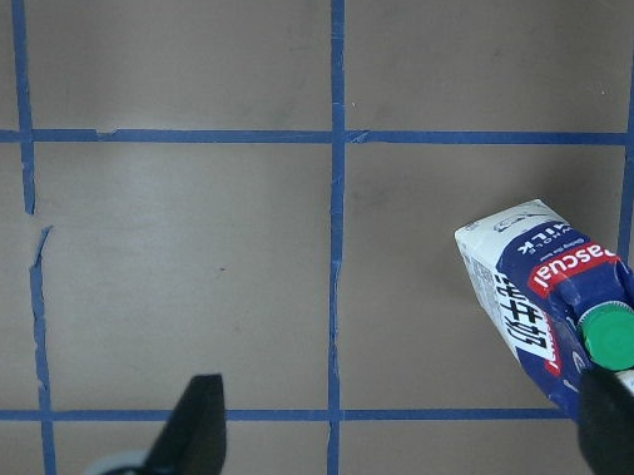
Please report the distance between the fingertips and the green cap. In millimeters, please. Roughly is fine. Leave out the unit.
180
